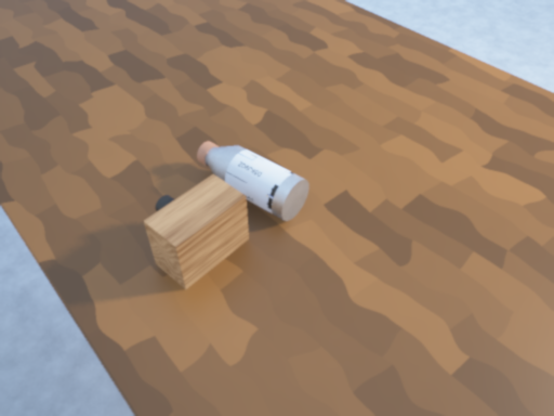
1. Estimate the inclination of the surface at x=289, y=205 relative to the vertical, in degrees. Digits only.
1
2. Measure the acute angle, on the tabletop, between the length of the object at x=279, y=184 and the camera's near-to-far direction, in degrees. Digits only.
52
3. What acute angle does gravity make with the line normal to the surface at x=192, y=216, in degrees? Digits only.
0
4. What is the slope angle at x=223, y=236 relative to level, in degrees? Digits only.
90
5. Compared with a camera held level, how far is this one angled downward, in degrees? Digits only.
46
